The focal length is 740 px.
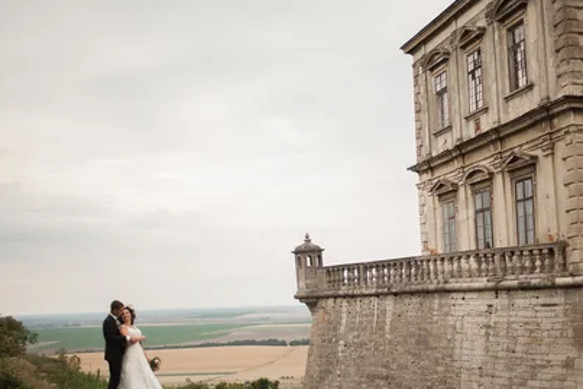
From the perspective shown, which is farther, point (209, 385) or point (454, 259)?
point (209, 385)

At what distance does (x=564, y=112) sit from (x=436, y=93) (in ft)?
27.7

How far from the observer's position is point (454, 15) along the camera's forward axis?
24.0m

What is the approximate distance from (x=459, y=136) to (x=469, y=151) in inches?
34.0

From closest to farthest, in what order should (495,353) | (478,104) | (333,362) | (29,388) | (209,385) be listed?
(29,388) < (495,353) < (478,104) < (333,362) < (209,385)

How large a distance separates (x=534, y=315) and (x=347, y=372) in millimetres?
9898

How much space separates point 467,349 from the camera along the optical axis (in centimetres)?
1975

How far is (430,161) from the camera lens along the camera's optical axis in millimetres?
25663

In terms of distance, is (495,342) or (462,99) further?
(462,99)

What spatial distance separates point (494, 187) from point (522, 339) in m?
5.55

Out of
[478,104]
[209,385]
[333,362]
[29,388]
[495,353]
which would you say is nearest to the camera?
[29,388]

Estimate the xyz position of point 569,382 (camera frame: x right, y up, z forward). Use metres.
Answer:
(6.33, -4.28, 16.25)

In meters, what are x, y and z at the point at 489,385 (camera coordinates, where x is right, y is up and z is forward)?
(5.14, -4.96, 18.63)

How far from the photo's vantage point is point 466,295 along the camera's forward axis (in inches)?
791

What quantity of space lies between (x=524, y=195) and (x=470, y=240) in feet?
11.5

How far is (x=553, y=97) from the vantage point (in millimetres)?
18293

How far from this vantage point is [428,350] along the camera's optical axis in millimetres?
21499

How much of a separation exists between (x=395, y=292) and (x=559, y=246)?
736cm

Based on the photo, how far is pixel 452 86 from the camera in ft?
80.3

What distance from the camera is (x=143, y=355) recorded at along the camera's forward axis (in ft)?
43.2

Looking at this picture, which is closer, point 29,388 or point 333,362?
point 29,388

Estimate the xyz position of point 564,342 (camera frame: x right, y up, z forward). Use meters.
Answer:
(6.32, -3.41, 16.54)

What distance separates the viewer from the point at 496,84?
845 inches
